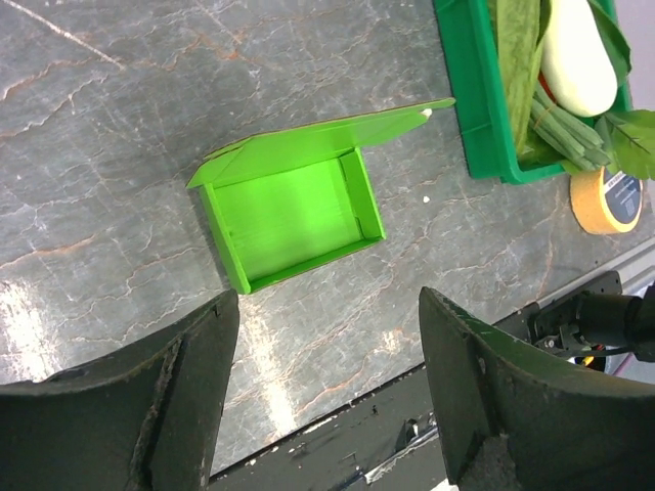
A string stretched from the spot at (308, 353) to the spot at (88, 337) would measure 157 millimeters.
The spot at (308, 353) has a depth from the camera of 326 millimeters.
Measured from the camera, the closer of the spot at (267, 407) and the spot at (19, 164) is the spot at (19, 164).
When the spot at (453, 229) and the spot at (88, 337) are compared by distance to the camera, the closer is the spot at (88, 337).
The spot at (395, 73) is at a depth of 384 millimeters.
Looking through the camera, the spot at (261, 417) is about 305 millimeters away.
